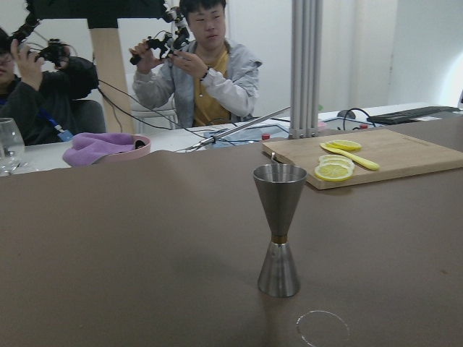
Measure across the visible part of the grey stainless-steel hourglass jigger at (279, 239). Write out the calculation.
Physical span ≈ 12.2 cm
Edges: (279, 164), (279, 296)
Apparent span = 296 - 164 = 132 px
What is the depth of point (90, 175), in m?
0.630
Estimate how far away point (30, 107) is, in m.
1.296
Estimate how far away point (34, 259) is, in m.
0.377
